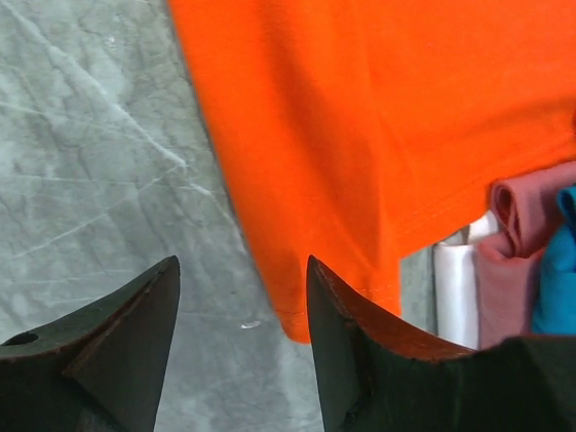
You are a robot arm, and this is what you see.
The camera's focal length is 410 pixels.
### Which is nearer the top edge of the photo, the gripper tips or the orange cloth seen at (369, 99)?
the orange cloth seen at (369, 99)

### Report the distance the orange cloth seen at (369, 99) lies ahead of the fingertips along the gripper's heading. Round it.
2 in

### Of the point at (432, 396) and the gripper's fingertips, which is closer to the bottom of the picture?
the point at (432, 396)

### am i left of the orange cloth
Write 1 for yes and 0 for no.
1

